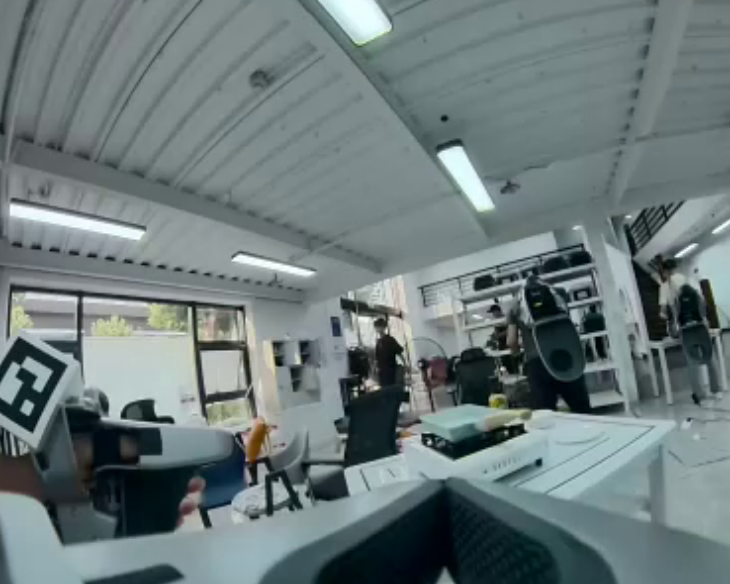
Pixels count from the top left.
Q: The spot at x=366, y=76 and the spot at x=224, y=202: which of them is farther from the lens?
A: The spot at x=224, y=202
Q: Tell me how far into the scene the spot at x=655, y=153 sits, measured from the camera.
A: 2.19m
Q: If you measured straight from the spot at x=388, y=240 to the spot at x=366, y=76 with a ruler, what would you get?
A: 2.80m
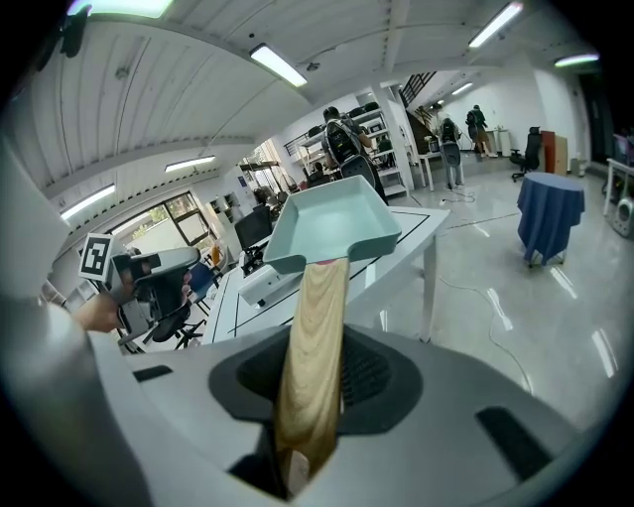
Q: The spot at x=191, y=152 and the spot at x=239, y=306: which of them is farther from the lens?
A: The spot at x=191, y=152
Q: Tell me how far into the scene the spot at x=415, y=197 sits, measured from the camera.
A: 2.46m
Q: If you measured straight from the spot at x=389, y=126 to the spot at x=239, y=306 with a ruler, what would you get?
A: 3.71m
